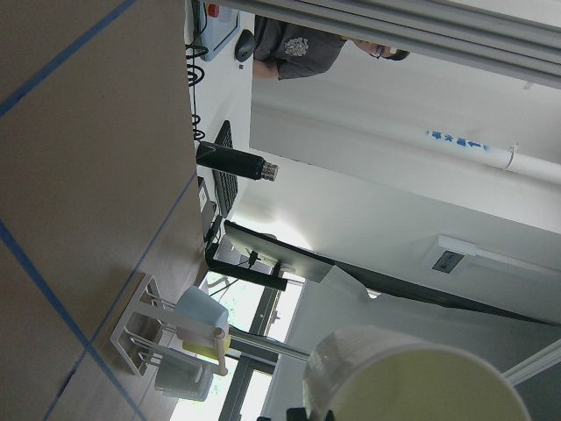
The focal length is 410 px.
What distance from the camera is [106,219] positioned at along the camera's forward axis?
22.00 inches

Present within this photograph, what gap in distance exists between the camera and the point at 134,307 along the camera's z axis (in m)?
0.71

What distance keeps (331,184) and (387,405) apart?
2330 mm

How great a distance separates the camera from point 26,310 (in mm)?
446

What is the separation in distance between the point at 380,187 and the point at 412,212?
0.28 meters

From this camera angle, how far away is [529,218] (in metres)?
2.36

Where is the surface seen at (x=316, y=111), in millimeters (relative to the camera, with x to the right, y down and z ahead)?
(228, -645, 2602)

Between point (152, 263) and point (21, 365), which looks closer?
point (21, 365)

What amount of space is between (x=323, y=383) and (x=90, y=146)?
1.316 feet

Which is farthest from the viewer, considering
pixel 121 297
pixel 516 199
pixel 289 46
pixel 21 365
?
pixel 516 199

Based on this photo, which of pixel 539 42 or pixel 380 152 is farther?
pixel 380 152

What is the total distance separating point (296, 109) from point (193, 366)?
2.14 metres

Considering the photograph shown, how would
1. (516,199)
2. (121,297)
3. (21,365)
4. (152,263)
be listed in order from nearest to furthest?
(21,365)
(121,297)
(152,263)
(516,199)

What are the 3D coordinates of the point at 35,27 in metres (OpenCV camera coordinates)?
(-0.212, -0.160, 0.350)

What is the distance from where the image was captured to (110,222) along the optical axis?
572 millimetres

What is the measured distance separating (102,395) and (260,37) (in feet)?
4.63

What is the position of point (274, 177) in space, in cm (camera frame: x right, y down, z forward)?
(-1.8, -9.8, 114.0)

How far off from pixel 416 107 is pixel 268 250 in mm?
2005

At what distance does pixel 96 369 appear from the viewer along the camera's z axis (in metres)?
0.66

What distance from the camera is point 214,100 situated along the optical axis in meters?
1.15

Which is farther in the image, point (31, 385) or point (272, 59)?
point (272, 59)

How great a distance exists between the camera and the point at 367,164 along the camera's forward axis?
2510 millimetres

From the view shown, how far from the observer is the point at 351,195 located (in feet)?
8.42
